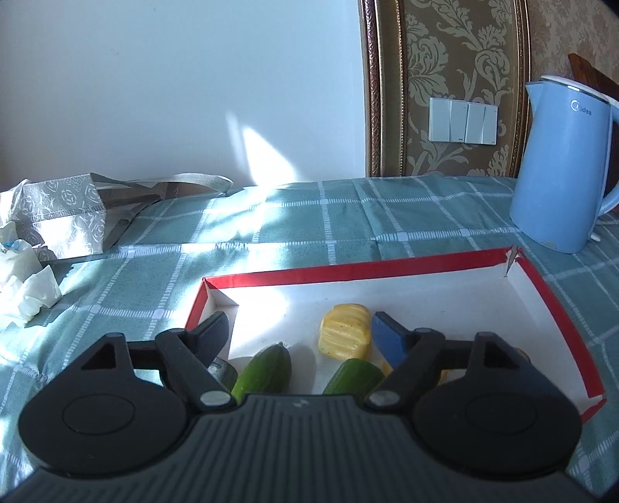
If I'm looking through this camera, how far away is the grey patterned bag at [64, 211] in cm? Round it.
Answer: 33
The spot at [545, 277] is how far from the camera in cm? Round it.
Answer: 25
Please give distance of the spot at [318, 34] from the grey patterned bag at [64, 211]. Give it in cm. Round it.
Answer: 54
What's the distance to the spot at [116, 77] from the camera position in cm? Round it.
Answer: 48
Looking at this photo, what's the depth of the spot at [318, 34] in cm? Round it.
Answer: 45
